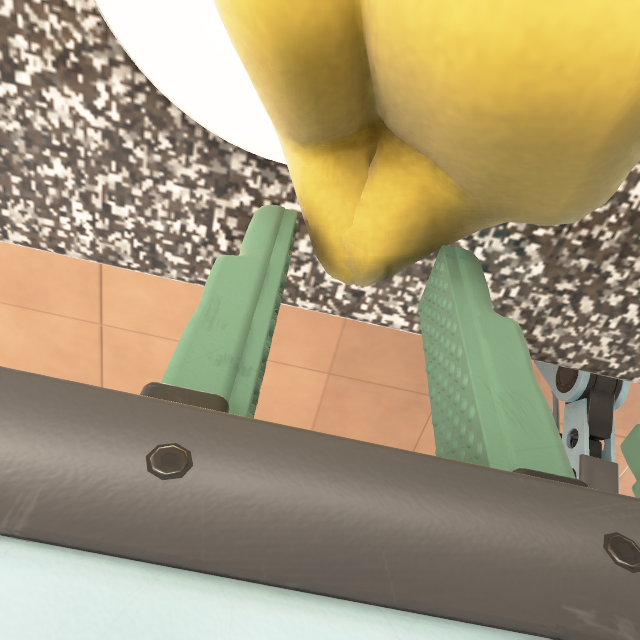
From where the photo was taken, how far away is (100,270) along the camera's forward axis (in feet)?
4.808

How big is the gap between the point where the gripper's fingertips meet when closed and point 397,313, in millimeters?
245

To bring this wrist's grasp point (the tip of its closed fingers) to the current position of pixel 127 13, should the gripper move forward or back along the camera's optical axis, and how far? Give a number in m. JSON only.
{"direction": "forward", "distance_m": 0.130}

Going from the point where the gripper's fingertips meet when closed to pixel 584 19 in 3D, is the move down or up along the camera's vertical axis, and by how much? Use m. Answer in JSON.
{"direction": "up", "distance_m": 0.025}

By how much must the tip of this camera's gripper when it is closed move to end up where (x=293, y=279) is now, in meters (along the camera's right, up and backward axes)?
(-0.029, 0.011, -0.231)

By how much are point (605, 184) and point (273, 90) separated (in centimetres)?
6.6

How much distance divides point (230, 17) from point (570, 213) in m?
0.079

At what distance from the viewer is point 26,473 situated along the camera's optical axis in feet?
0.180

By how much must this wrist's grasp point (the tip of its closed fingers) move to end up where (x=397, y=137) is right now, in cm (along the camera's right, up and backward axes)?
(0.7, 2.5, 2.2)

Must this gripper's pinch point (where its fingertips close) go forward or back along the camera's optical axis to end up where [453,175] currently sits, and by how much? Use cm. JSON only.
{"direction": "back", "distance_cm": 2.7}

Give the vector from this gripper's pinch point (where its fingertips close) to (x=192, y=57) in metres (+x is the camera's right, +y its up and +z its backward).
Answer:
(-0.076, 0.118, -0.141)

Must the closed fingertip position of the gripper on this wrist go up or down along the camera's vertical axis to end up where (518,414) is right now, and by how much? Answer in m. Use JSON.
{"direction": "down", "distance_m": 0.032}

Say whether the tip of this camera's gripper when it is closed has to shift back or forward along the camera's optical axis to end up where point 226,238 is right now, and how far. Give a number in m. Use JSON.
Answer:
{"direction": "forward", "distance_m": 0.217}

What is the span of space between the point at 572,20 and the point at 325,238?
75 millimetres

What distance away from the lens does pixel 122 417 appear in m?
0.063

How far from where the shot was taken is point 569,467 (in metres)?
0.090

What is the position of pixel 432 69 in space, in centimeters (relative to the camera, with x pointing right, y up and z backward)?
(1.8, 4.0, -9.2)

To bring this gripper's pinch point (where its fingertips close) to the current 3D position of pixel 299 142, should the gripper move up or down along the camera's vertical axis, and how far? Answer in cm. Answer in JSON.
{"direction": "up", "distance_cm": 2.5}

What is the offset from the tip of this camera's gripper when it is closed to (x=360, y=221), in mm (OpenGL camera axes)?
(-1, 8, 15)

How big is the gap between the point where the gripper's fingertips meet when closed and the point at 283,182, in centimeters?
20.7
